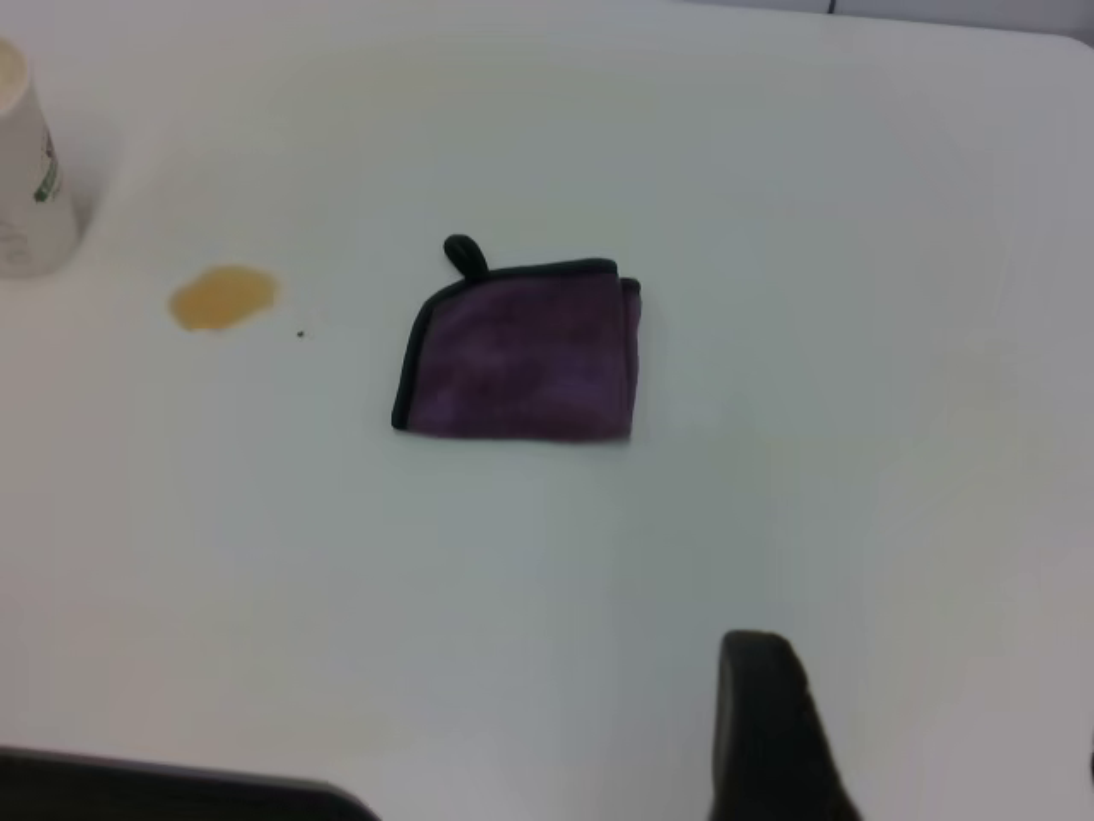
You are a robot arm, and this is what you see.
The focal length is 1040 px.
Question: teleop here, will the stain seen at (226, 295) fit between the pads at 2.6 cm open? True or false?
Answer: False

